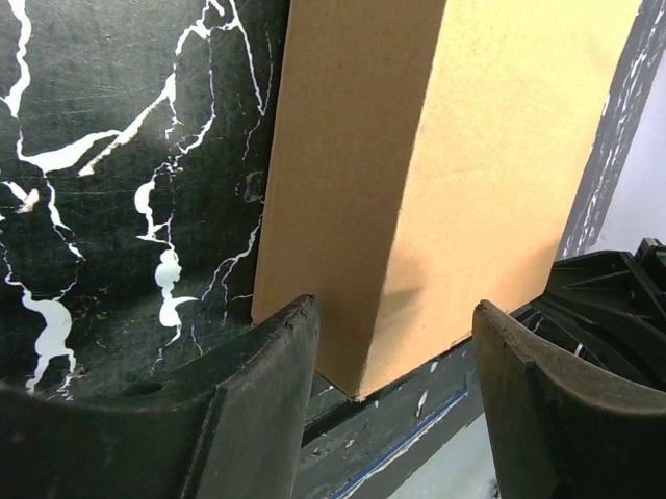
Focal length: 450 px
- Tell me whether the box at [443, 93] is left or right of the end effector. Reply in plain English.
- In the photo, the box is found to the right of the gripper.
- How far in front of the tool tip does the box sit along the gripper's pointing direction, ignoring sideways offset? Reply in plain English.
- The axial distance from the jaws to the box is 1.4 inches.
